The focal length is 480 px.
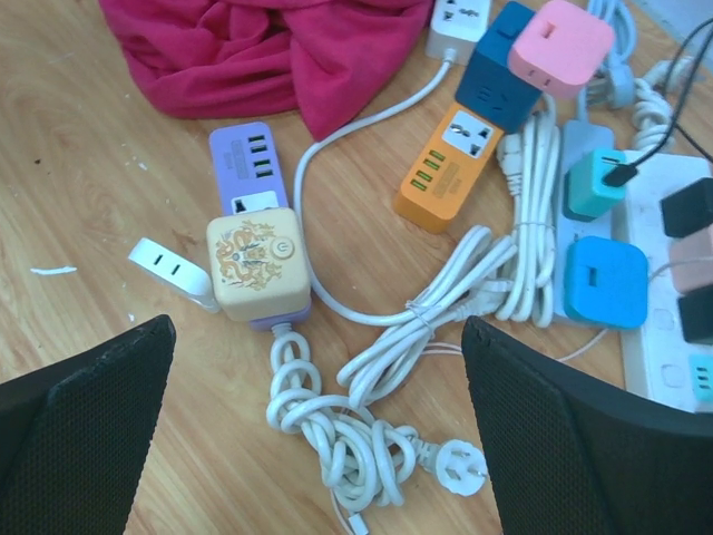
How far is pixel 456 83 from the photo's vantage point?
1.460 feet

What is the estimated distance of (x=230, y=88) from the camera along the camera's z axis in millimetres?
375

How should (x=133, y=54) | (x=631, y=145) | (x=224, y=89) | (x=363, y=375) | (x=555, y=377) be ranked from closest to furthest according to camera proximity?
(x=555, y=377), (x=363, y=375), (x=224, y=89), (x=133, y=54), (x=631, y=145)

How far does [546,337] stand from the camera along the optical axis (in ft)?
1.263

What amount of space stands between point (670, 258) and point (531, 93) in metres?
0.170

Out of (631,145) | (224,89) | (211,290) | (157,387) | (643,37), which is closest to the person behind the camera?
(157,387)

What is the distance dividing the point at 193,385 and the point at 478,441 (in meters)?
0.212

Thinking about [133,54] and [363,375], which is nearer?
[363,375]

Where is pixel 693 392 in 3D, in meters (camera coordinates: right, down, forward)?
(0.243, 0.091, 0.355)

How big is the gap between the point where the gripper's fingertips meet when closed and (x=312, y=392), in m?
0.184

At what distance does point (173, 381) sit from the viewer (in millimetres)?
341

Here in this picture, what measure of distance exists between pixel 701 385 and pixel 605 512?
361 mm

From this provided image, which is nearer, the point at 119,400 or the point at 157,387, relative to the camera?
the point at 119,400

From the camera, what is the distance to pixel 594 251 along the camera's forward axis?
36.4 cm

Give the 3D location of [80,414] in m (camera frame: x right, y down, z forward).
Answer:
(-0.056, 0.030, 0.094)

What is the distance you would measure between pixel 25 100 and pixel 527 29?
1.327 feet

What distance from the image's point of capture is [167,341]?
5.67 inches

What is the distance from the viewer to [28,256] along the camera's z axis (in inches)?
13.90

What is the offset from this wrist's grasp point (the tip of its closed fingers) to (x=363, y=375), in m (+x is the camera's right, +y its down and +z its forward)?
(0.017, 0.054, 0.177)

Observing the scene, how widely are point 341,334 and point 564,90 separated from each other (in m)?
0.232

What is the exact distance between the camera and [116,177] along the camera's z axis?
0.380m

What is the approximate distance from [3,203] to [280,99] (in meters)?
0.235

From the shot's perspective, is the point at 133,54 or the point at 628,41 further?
the point at 628,41

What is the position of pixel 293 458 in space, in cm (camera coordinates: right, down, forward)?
(-4.5, 13.5, 33.6)

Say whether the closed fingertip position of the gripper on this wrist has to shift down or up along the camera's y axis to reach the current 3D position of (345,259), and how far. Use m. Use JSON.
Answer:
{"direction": "up", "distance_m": 0.025}

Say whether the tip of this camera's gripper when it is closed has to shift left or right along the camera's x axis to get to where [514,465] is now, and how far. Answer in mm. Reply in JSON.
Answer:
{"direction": "right", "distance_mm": 47}

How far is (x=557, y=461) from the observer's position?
8.6 cm
